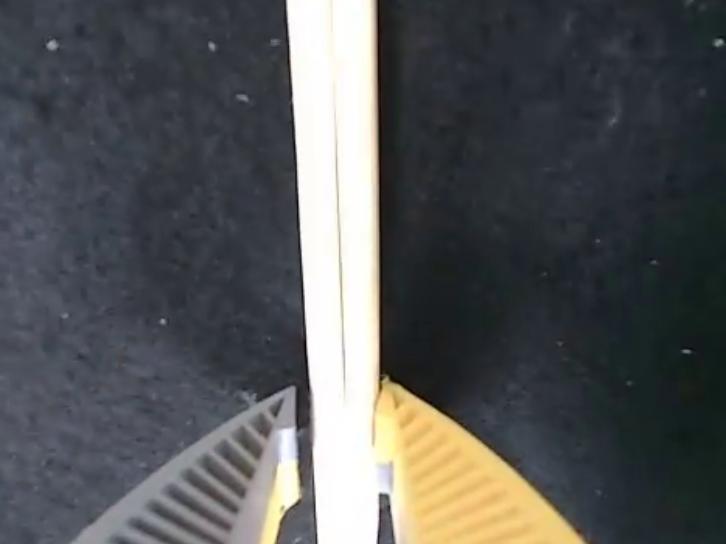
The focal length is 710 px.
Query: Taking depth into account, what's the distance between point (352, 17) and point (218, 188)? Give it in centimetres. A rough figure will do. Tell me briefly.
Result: Looks like 3 centimeters.
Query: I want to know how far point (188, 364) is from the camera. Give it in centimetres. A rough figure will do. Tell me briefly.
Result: 12 centimeters or so.
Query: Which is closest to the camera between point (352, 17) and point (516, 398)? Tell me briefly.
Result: The nearer one is point (352, 17).
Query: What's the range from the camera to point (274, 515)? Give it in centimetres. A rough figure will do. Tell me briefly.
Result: It's about 10 centimeters away.
